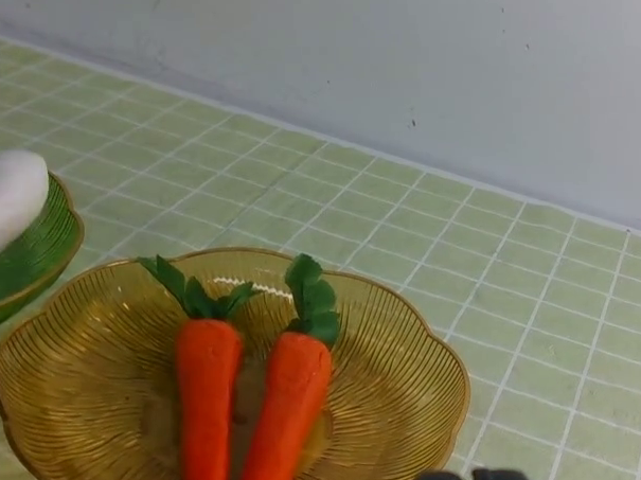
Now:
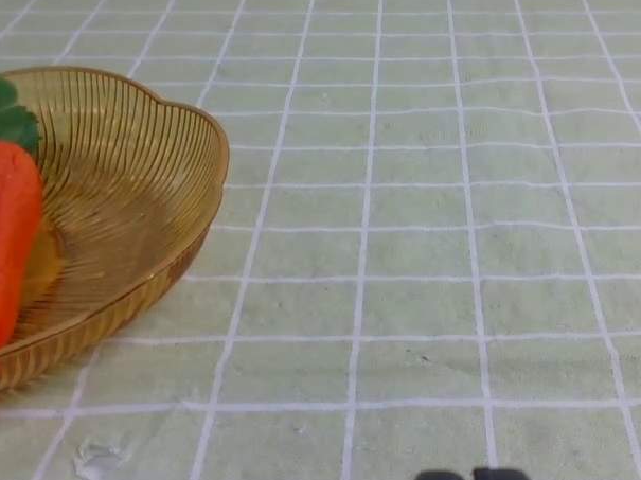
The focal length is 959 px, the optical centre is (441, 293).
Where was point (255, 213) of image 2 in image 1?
[470, 445]
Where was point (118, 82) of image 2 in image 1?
[404, 306]
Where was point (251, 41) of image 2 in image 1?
[507, 271]
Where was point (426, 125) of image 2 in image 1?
[623, 403]
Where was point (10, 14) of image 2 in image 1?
[334, 186]
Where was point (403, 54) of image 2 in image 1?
[624, 323]
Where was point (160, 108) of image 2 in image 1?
[428, 340]
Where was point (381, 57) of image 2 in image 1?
[606, 321]
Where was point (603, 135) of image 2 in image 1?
out of view
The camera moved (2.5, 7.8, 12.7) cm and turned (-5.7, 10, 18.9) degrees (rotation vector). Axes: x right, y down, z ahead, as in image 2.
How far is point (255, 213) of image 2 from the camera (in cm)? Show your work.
Same point in image 1: (470, 445)
Lens distortion: small
Without the rotation = (470, 445) rotated by (5.7, -10, -18.9) degrees = (337, 360)
Disparity in y = 360 - 213 = 147 px
Pixels from centre = 360 - 293 = 67 px
Depth = (focal length × move down - pixels from centre × move ahead) / disparity = (959 × 7.8 - 67 × 12.7) / 147 = (7480.2 - 850.9) / 147 = 6629.3 / 147 = 45.1 cm
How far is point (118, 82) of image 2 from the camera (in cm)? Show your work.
Same point in image 1: (404, 306)
Lens distortion: small
Without the rotation = (404, 306) rotated by (5.7, -10, -18.9) degrees = (227, 251)
Disparity in y = 251 - 82 = 169 px
Pixels from centre = 251 - 293 = -42 px
Depth = (focal length × move down - pixels from centre × move ahead) / disparity = (959 × 7.8 - (-42) × 12.7) / 169 = (7480.2 - (-533.4)) / 169 = 8013.6 / 169 = 47.4 cm
